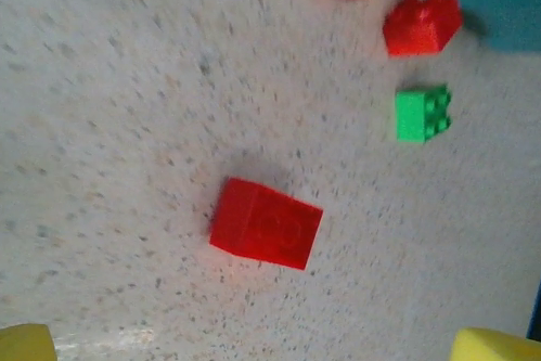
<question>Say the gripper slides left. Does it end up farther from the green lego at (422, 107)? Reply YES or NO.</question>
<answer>YES</answer>
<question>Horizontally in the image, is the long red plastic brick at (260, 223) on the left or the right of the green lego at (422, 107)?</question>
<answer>left</answer>
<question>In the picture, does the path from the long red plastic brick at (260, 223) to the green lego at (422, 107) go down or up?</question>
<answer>up</answer>
